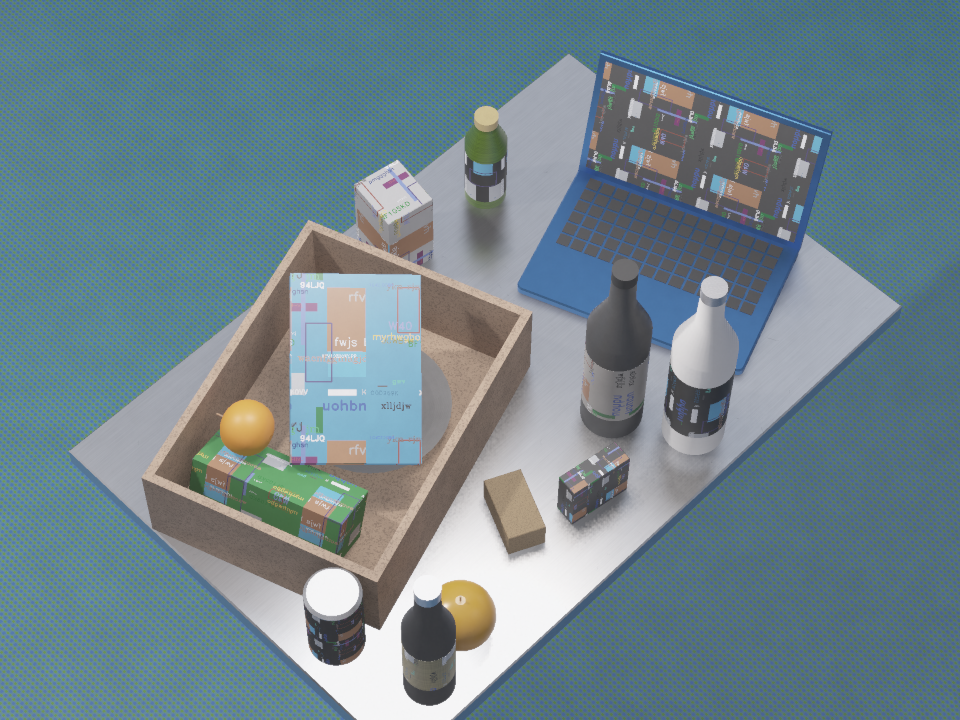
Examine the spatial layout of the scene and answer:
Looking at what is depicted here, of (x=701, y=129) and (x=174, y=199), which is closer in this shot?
(x=701, y=129)

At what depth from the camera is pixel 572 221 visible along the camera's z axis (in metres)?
3.14

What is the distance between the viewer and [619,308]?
2789 millimetres

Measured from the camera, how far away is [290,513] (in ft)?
9.31

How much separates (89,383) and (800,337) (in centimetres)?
138.8

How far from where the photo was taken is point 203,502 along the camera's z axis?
2796mm

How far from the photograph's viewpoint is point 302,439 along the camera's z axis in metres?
2.86

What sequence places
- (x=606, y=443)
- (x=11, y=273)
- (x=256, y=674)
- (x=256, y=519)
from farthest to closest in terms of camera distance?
(x=11, y=273)
(x=256, y=674)
(x=606, y=443)
(x=256, y=519)

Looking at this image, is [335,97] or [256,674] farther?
[335,97]

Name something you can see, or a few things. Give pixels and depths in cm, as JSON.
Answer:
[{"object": "box", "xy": [282, 494], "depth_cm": 283.4}]

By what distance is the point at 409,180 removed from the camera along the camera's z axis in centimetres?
303.5

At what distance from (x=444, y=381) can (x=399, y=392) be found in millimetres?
124

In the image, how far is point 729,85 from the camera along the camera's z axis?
170.82 inches

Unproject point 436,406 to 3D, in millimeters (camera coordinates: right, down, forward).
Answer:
(-52, 56, 2987)

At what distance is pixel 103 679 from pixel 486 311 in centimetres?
108.9

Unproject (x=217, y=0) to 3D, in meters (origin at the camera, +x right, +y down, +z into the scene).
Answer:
(-0.468, -0.641, 4.435)

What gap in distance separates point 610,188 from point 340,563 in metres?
0.69

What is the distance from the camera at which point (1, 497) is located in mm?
3887
